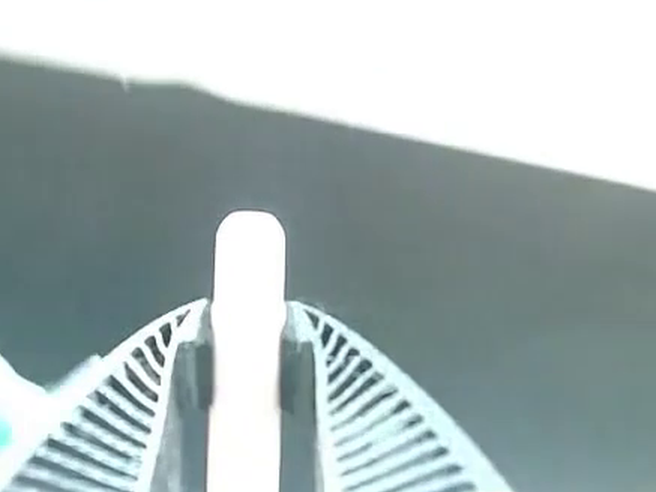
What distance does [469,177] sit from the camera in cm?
44.6

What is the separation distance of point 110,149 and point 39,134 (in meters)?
0.060

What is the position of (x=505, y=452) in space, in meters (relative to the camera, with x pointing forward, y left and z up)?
(0.350, -0.086, -0.101)

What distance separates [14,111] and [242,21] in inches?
8.75

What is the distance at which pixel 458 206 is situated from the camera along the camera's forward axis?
0.435 m

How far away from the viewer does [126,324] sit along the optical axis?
1.313 feet

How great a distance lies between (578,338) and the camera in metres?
0.384

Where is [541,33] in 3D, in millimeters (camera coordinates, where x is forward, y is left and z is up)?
(352, -108, 108)

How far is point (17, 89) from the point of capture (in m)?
0.522

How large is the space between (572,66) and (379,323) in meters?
0.173

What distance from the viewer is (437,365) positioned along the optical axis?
378 mm

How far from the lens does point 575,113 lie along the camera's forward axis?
39.6cm

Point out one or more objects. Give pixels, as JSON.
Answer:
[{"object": "white pen", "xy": [248, 260]}]

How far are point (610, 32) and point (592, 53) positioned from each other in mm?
15

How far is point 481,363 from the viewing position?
377 millimetres
